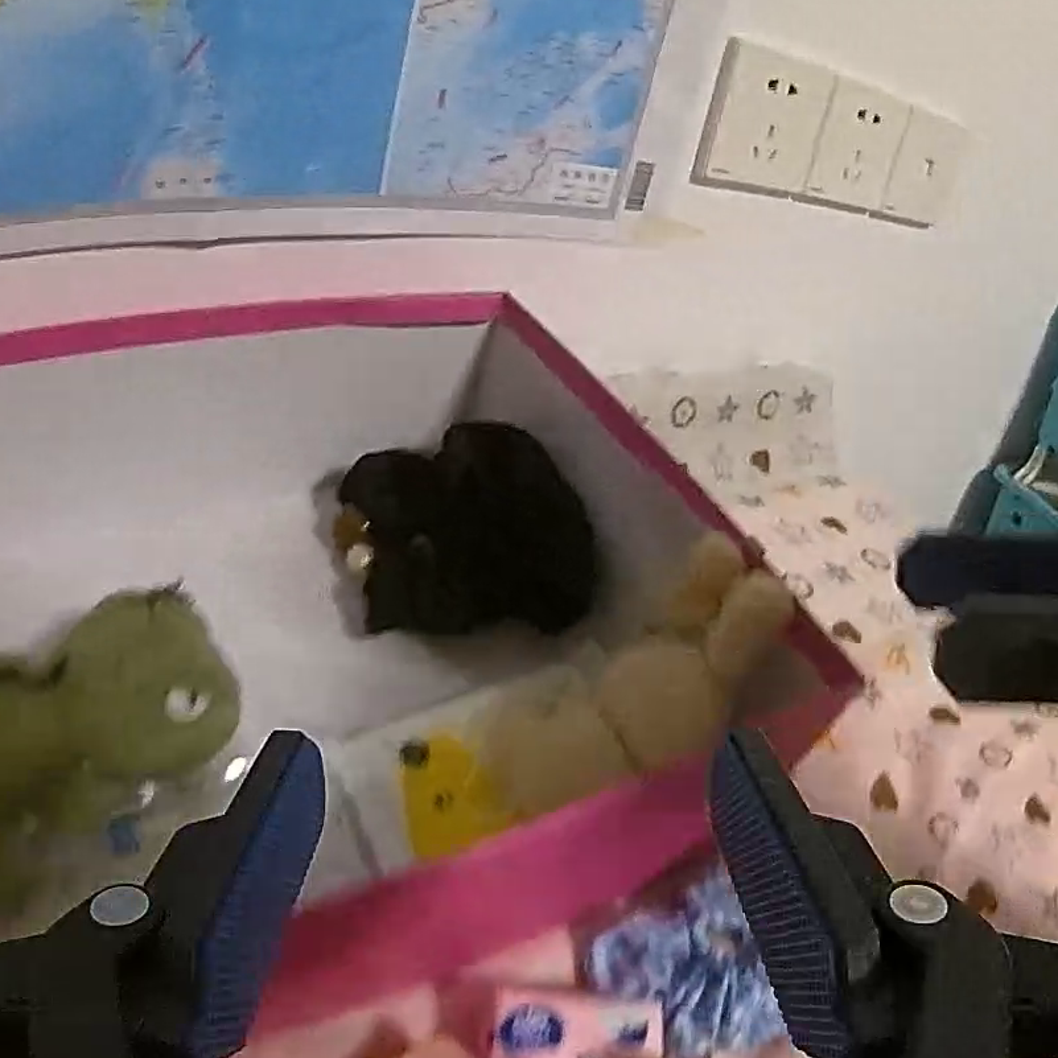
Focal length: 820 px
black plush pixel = (476, 547)
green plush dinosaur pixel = (53, 732)
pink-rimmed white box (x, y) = (555, 844)
